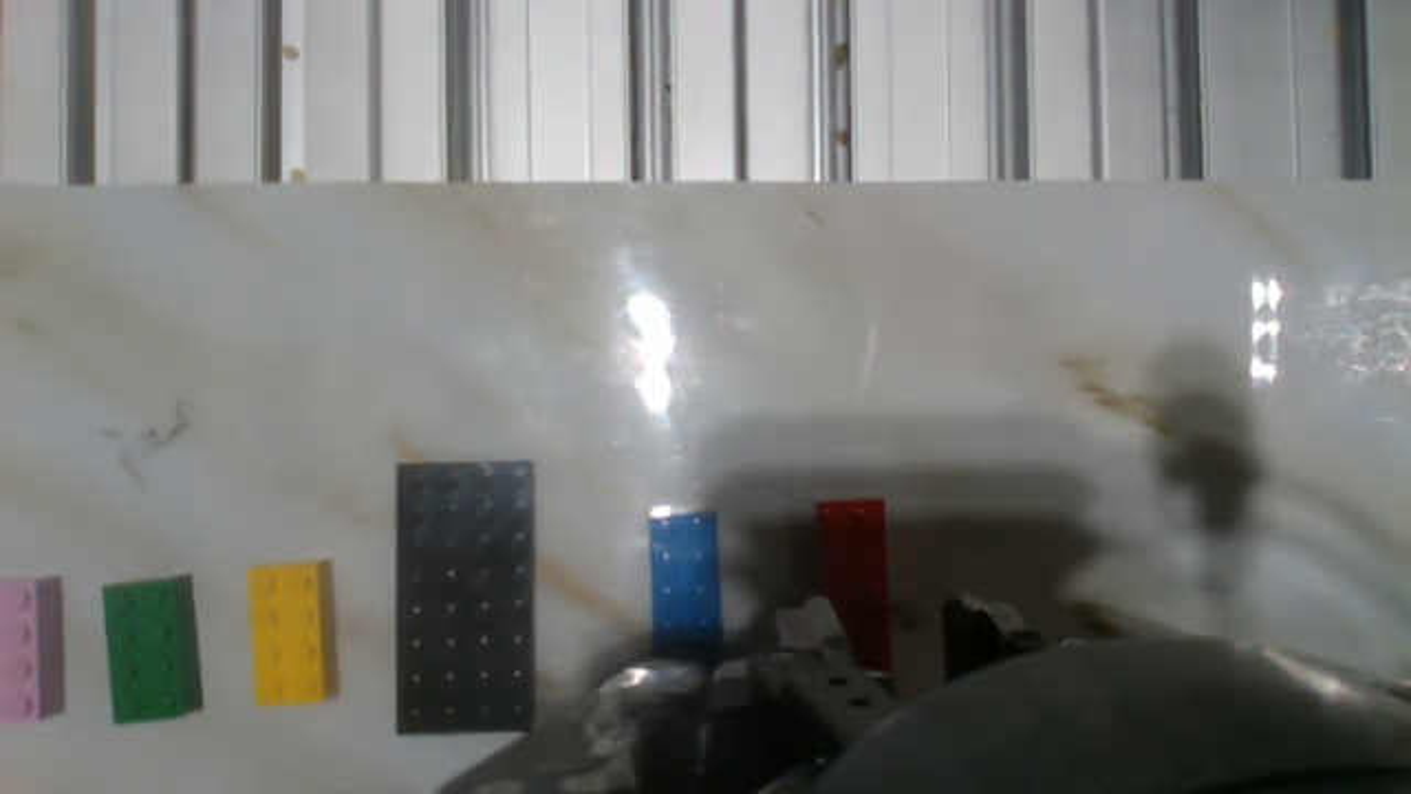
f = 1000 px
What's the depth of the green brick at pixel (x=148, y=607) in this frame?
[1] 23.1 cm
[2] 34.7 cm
[1] 23.1 cm
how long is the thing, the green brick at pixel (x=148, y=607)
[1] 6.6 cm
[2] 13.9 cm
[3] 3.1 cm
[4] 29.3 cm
[3] 3.1 cm
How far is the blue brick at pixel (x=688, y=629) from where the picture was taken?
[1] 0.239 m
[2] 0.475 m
[1] 0.239 m
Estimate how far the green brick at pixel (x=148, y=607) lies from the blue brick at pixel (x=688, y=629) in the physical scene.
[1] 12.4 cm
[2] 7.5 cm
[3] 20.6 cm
[1] 12.4 cm
